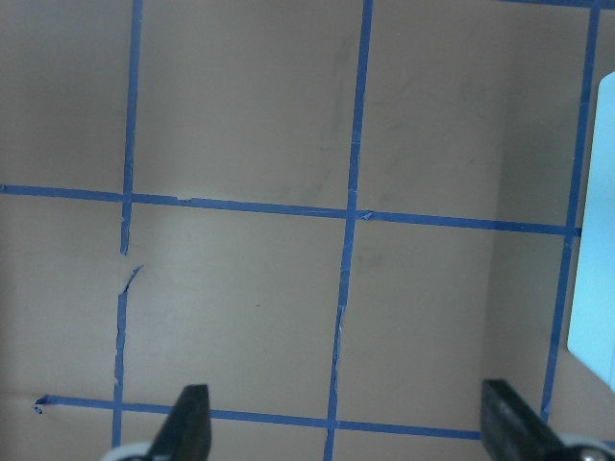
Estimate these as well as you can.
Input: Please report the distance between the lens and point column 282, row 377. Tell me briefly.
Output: It's roughly 507mm from the lens.
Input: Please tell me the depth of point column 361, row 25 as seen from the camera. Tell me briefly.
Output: Depth: 470mm.
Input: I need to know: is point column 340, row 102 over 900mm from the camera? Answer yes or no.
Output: No.
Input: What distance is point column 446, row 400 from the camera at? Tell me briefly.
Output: About 506mm from the camera.
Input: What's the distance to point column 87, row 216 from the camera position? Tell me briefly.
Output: Point column 87, row 216 sits about 494mm away.
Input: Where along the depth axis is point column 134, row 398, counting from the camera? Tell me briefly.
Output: That's 512mm.
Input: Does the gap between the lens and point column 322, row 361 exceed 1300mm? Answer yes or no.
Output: No.
